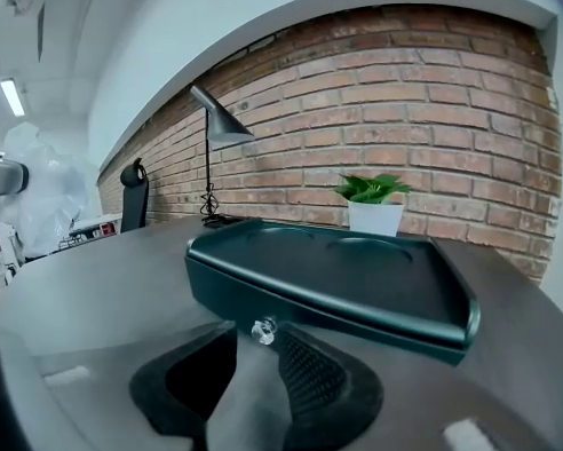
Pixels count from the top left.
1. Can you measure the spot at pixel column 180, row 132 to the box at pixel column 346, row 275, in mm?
1075
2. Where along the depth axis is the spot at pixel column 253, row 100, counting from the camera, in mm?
577
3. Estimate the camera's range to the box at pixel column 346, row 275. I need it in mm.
125
